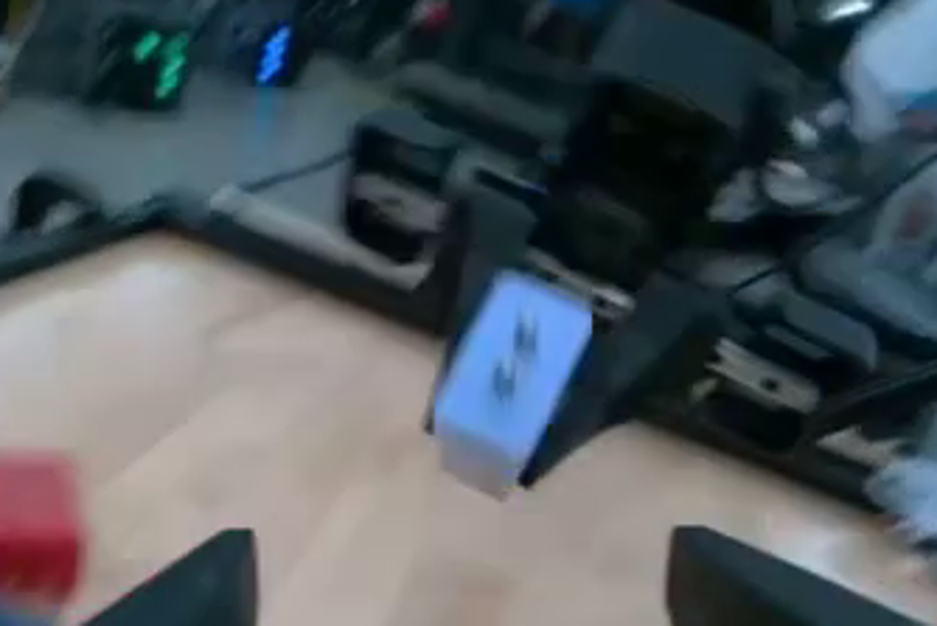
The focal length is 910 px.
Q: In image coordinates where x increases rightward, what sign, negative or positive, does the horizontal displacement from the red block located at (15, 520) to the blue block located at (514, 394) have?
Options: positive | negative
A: positive
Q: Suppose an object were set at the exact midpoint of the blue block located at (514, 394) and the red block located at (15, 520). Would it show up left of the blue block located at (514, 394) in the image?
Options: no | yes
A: yes
